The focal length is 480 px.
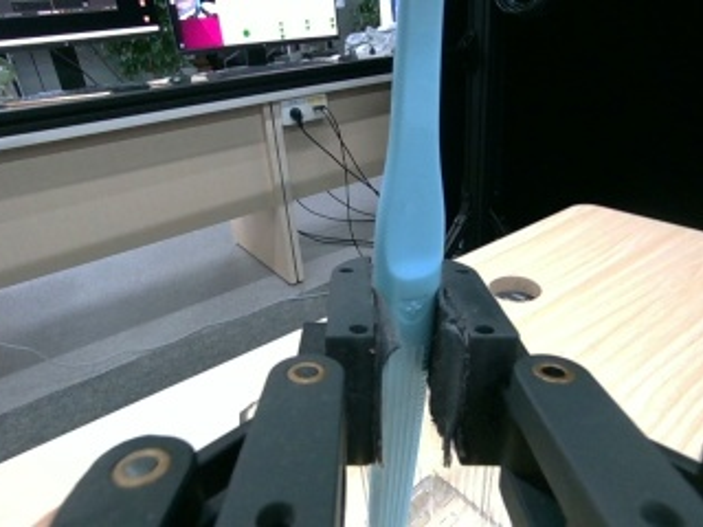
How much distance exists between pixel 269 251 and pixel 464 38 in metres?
1.136

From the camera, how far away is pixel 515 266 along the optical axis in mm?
500

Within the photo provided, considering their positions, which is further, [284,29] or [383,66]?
[284,29]

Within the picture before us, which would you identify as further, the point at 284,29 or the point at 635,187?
the point at 284,29

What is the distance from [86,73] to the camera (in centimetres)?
182.0

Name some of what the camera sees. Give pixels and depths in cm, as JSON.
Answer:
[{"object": "toothbrush", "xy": [414, 198], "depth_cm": 8.2}]

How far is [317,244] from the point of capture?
2260 mm

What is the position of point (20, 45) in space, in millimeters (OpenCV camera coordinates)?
(-1123, -743, 1635)

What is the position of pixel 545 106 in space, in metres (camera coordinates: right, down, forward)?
(0.502, -0.405, 1.215)

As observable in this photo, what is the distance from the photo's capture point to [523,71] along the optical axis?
123.8 cm

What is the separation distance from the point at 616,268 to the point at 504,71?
98.5 centimetres

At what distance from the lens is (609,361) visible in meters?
0.356

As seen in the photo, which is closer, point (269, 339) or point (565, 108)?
point (565, 108)

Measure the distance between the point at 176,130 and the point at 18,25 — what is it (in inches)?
27.43

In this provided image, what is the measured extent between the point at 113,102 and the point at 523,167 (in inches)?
40.86

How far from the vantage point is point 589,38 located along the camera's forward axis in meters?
1.057

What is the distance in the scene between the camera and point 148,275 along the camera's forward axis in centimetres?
221.8

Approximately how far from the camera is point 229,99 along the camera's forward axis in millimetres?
1020
